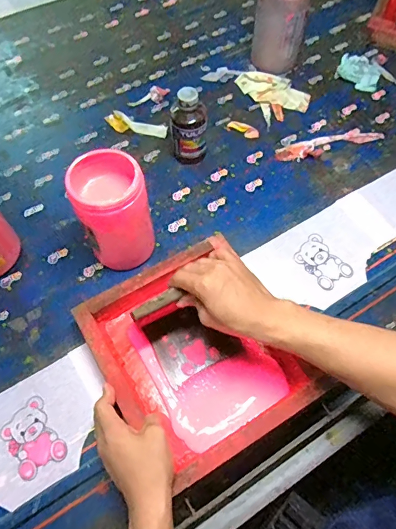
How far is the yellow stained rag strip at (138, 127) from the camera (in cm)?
76.2
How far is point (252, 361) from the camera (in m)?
0.514
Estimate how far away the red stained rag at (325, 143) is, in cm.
73.8
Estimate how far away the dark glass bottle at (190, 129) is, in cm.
67.5
